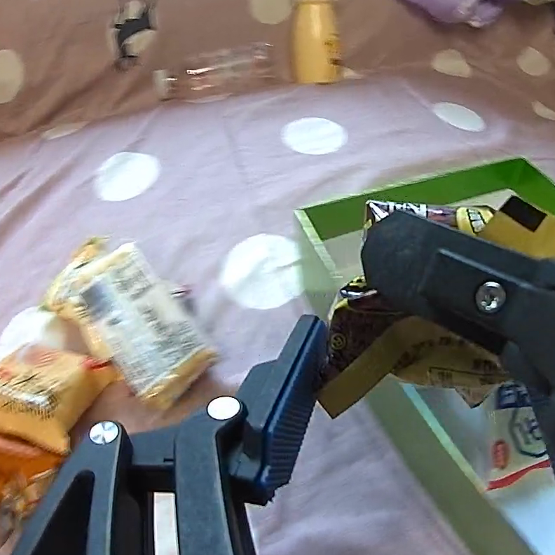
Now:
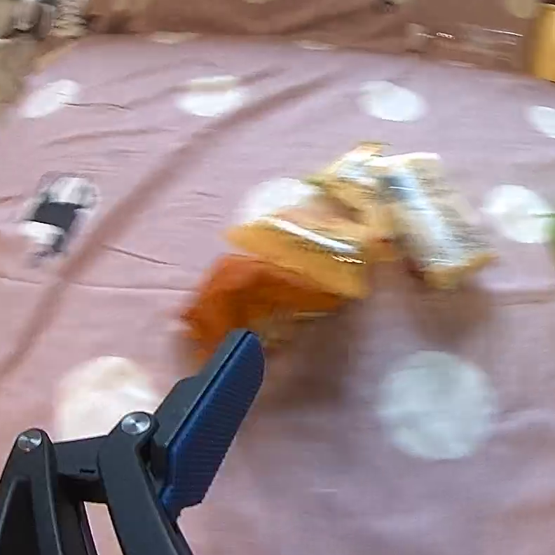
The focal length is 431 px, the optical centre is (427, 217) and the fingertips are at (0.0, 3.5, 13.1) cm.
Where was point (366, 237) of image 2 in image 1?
[75, 373]
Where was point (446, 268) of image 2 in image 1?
[152, 388]
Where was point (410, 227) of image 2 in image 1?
[116, 346]
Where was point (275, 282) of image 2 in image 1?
out of view
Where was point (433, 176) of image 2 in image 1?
[130, 274]
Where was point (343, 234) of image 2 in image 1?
[46, 380]
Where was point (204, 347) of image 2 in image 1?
out of view
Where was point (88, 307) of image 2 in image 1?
out of view
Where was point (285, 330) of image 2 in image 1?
[30, 494]
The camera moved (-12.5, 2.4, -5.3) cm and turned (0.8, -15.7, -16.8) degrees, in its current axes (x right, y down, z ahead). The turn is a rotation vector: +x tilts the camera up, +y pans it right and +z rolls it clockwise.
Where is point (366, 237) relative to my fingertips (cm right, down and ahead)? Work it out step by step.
Same point in image 1: (75, 373)
Lens distortion: too large to triangulate
Depth ≈ 27.3 cm
Right of the camera = (x − centre x) × depth / focal length = (366 − 427) × 27.3 / 431 = -3.9 cm
Down from the camera = (y − centre y) × depth / focal length = (237 − 217) × 27.3 / 431 = 1.3 cm
Offset = (right, down, depth) − fingertips = (-3.9, 1.3, 27.3) − (0.0, 3.5, 13.1) = (-3.9, -2.2, 14.2) cm
Between the fingers? no
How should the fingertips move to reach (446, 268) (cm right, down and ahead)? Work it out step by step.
Same point in image 1: (152, 388)
Lens distortion: too large to triangulate
Depth ≈ 27.6 cm
Right of the camera = (x − centre x) × depth / focal length = (446 − 427) × 27.6 / 431 = 1.2 cm
Down from the camera = (y − centre y) × depth / focal length = (268 − 217) × 27.6 / 431 = 3.3 cm
Offset = (right, down, depth) − fingertips = (1.2, 3.3, 27.6) − (0.0, 3.5, 13.1) = (1.2, -0.2, 14.5) cm
Between the fingers? no
